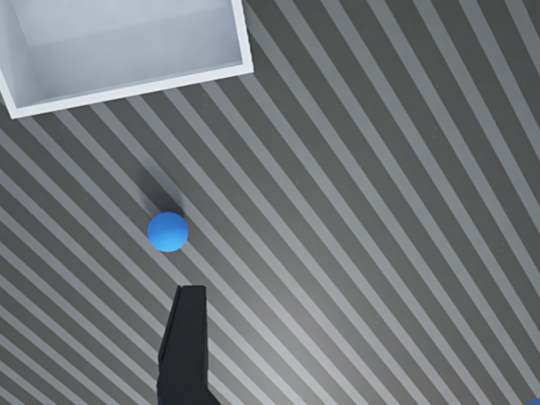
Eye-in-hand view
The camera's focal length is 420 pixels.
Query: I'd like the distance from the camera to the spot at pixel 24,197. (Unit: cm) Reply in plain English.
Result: The range from the camera to the spot at pixel 24,197 is 44.8 cm.
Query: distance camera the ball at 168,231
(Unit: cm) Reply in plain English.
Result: From the viewpoint of this photo, the ball at 168,231 is 42.7 cm away.
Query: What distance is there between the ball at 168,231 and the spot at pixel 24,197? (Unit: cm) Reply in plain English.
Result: Measured point to point, the ball at 168,231 and the spot at pixel 24,197 are 17.0 cm apart.
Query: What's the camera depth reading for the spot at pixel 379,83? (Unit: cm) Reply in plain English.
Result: The depth of the spot at pixel 379,83 is 42.0 cm.
